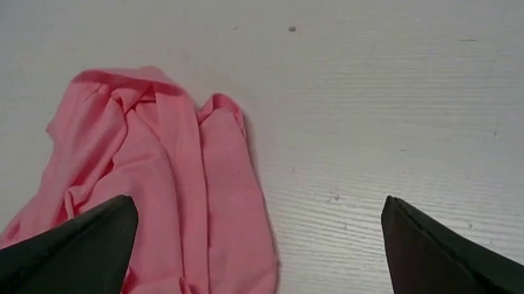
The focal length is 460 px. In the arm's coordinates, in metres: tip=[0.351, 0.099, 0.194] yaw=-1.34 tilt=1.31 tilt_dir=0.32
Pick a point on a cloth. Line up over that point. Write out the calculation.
Cloth: pixel (130, 135)
Where the gripper would land: (359, 283)
Error right in the image ≈ -0.175 m
Error up in the image ≈ 0.122 m
Image right, in the arm's axes = (cos(yaw), sin(yaw)) = (cos(-1.34), sin(-1.34)) = (0.229, -0.973)
Image up, in the arm's axes = (-sin(yaw), cos(yaw)) = (0.973, 0.229)
Move = error right × image right + error up × image up = -0.175 × (0.229, -0.973) + 0.122 × (0.973, 0.229) = (0.079, 0.198) m
New position = tip + move = (0.351, 0.099) + (0.079, 0.198) = (0.430, 0.297) m
Length of the move = √(0.079² + 0.198²) = 0.213 m
Lined up to begin with (within 0.02 m)? 0.213 ≥ 0.02, so no
